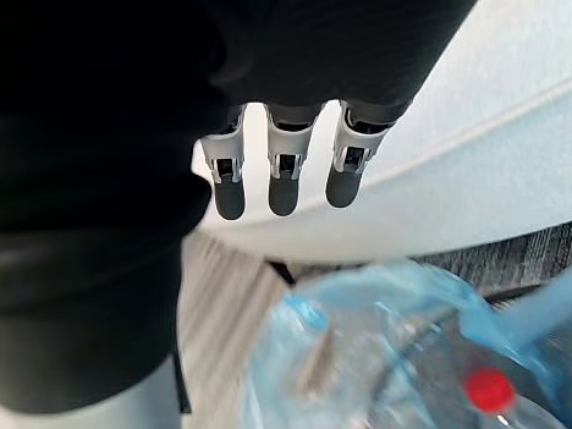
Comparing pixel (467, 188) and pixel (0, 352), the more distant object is pixel (467, 188).
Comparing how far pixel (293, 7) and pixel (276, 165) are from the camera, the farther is pixel (276, 165).
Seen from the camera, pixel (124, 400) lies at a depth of 68mm.
